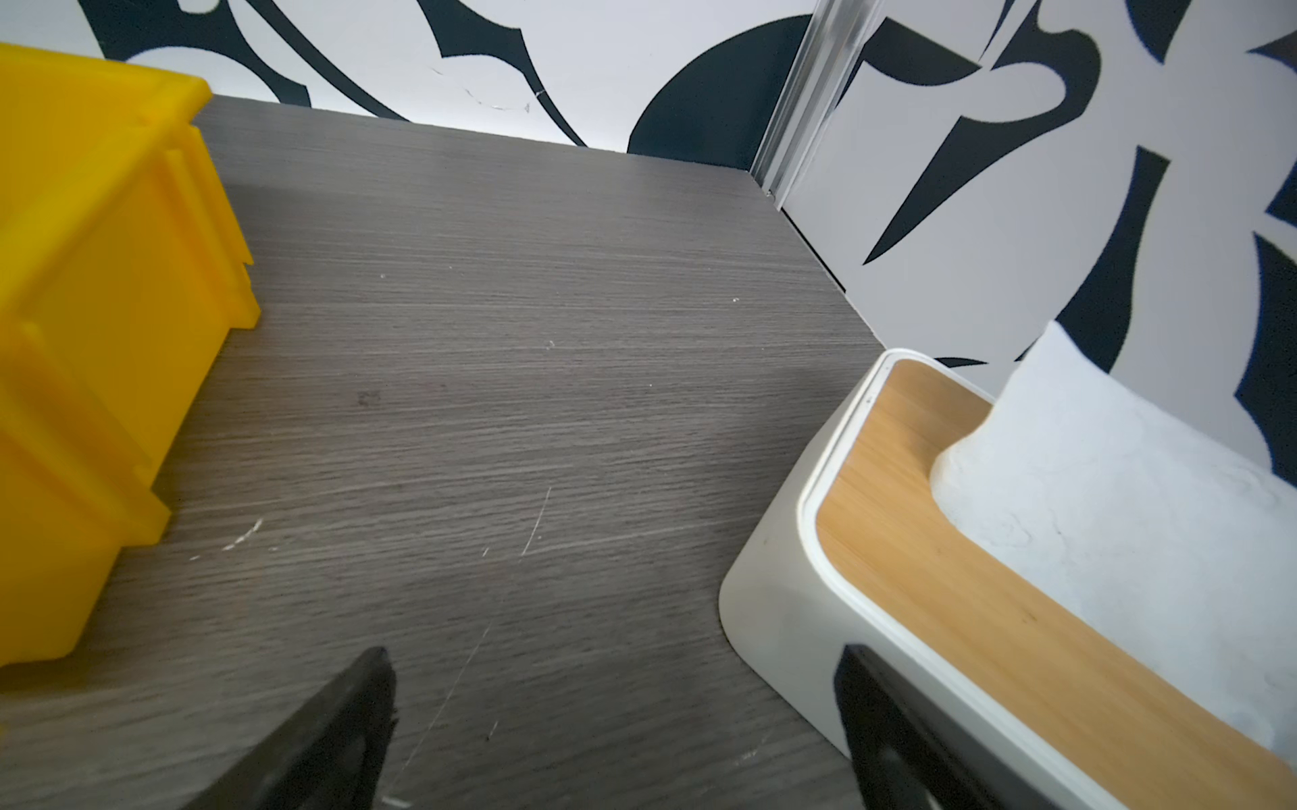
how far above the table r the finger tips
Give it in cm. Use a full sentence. The fingertips are 5.5 centimetres off the table.
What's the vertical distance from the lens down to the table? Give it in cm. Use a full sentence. The lens's height over the table is 15.7 centimetres.
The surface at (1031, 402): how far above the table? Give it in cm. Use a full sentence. Relative to the table, the height of the surface at (1031, 402) is 8.6 centimetres.
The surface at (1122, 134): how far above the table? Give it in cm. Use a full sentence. Relative to the table, the height of the surface at (1122, 134) is 13.4 centimetres.
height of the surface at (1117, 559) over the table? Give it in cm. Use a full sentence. Relative to the table, the height of the surface at (1117, 559) is 7.0 centimetres.
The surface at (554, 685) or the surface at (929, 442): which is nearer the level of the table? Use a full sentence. The one that's lower is the surface at (554, 685).
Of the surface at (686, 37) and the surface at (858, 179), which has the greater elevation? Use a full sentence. Of the surface at (686, 37) and the surface at (858, 179), the surface at (686, 37) is higher.
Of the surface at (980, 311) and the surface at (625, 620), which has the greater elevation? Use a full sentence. The one that's higher is the surface at (980, 311).
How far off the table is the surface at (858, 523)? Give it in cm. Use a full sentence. The surface at (858, 523) is 6.0 centimetres above the table.
